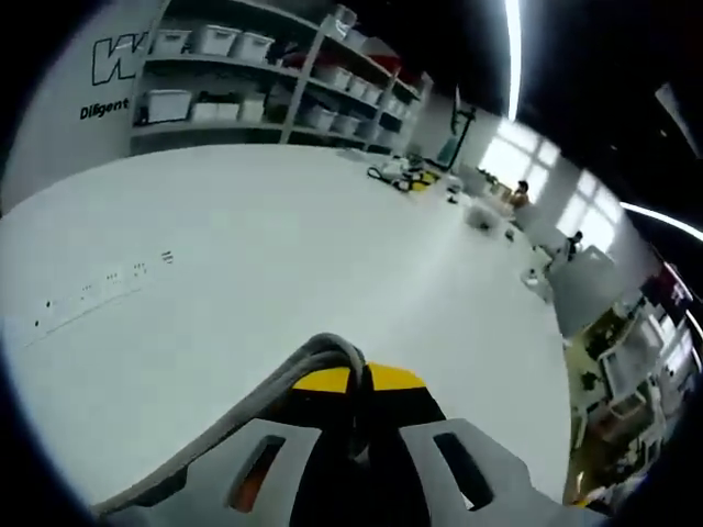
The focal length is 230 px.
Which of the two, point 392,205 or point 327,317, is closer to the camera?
point 327,317

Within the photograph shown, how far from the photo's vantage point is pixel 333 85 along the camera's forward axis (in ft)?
6.626

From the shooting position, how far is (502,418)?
0.605ft

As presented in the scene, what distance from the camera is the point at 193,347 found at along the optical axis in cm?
15.7

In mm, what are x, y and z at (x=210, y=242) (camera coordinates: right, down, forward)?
(-197, -28, 270)

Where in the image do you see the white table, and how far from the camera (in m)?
(330, 242), 0.367 m

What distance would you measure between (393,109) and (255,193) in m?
3.642

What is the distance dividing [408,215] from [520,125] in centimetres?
569.1

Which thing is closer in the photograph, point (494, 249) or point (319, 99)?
point (494, 249)

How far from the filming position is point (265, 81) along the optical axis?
1.820 metres

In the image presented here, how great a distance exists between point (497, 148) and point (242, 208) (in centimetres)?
584.6

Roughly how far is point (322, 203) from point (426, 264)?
0.249 meters

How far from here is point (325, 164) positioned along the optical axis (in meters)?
0.792

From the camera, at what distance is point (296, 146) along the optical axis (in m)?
0.927

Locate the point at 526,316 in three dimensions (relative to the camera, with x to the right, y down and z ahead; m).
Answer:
(0.370, 0.117, 0.394)

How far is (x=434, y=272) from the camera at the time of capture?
0.401 m

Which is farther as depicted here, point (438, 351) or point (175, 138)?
point (175, 138)

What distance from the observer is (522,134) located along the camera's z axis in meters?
3.752
